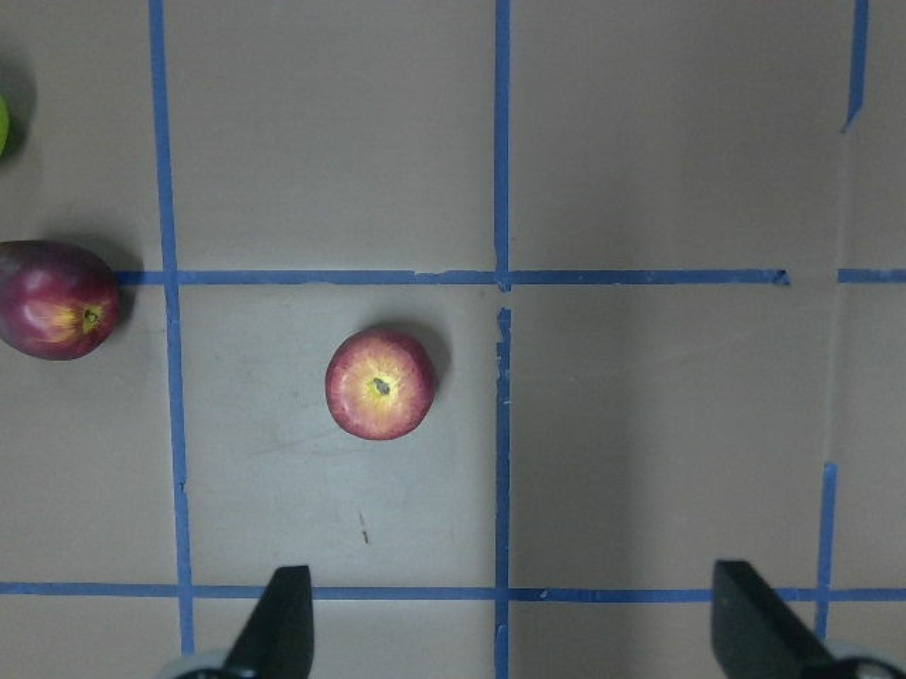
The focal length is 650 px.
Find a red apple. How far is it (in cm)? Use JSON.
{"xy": [378, 382], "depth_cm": 38.0}
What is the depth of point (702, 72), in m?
0.393
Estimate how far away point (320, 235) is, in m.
0.412
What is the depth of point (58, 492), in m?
0.442
